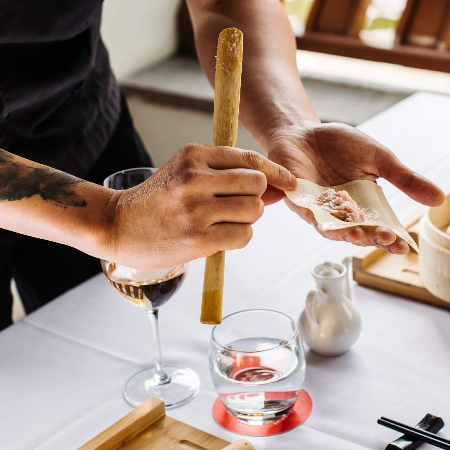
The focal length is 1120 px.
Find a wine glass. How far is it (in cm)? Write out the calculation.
Location: (151, 299)
Edge pixels: (125, 170), (166, 405)
Apparent size = sqrt((166 - 125)**2 + (405 - 170)**2) = 239 px
Real size ~ 21.3 cm
Distance = focal length * real size / apparent size = 1120 * 21.3 / 239 = 99.8 cm
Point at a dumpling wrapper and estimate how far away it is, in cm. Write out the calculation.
Location: (363, 200)
Edge pixels: (285, 192), (416, 243)
Apparent size = sqrt((416 - 285)**2 + (243 - 192)**2) = 141 px
Real size ~ 13.1 cm
Distance = focal length * real size / apparent size = 1120 * 13.1 / 141 = 104.1 cm
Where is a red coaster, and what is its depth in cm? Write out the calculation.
Location: (267, 428)
Edge pixels: (215, 421), (311, 411)
Apparent size = sqrt((311 - 215)**2 + (421 - 411)**2) = 97 px
Real size ~ 8.3 cm
Distance = focal length * real size / apparent size = 1120 * 8.3 / 97 = 95.8 cm
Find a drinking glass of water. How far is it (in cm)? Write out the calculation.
Location: (257, 364)
Edge pixels: (252, 309), (262, 424)
Apparent size = sqrt((262 - 252)**2 + (424 - 309)**2) = 115 px
Real size ~ 9.7 cm
Distance = focal length * real size / apparent size = 1120 * 9.7 / 115 = 94.5 cm
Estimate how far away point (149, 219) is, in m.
0.899
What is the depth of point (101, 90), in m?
1.359
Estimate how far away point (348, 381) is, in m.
1.007
